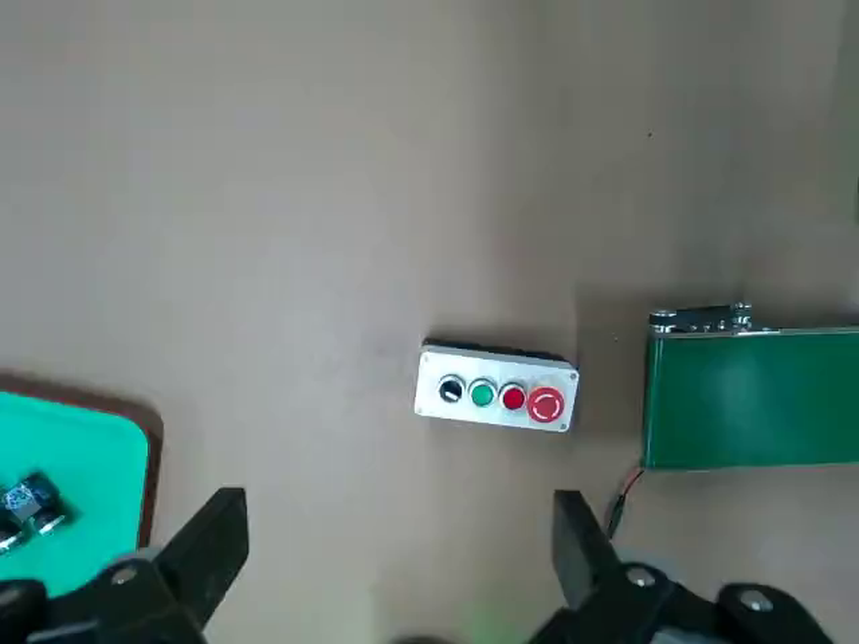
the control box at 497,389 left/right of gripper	right
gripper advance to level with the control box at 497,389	39.6 cm
